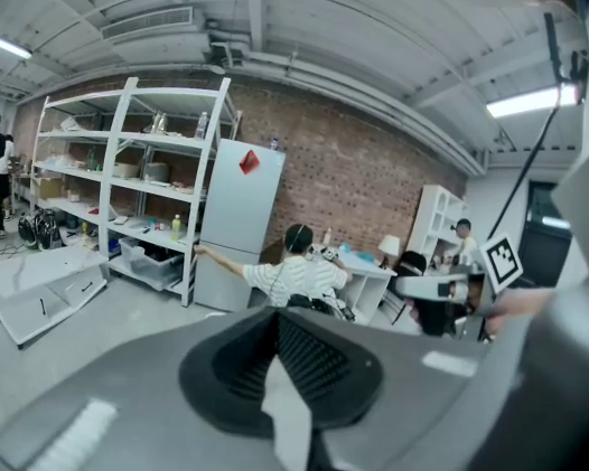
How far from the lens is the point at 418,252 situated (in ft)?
7.167

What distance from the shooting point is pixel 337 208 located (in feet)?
6.943

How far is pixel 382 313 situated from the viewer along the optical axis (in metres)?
2.269

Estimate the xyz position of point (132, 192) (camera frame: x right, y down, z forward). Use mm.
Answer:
(-2018, -520, 1521)

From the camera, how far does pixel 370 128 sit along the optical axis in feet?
6.342

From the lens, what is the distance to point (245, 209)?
50.93 inches

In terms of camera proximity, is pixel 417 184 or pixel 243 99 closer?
pixel 243 99

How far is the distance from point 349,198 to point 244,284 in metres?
1.615

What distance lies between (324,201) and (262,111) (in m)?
1.322

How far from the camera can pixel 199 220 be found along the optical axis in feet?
5.570

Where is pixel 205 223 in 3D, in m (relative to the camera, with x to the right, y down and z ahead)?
(-0.724, -0.097, 1.259)

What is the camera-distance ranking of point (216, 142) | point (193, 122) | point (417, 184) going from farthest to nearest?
point (417, 184) > point (193, 122) > point (216, 142)

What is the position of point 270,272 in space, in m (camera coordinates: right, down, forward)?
(-0.150, 0.236, 1.054)

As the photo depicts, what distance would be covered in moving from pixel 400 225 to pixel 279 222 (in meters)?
1.787

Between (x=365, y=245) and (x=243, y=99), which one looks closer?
(x=243, y=99)

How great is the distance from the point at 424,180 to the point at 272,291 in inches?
108.80

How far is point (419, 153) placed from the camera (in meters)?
2.148

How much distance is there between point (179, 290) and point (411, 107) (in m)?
3.357

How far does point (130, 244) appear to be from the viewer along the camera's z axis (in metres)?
1.170

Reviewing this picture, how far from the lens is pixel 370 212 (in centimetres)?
221.2

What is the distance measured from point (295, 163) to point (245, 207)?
0.948 meters

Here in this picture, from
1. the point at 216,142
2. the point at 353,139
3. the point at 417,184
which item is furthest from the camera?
the point at 417,184

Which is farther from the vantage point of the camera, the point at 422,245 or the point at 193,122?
the point at 422,245
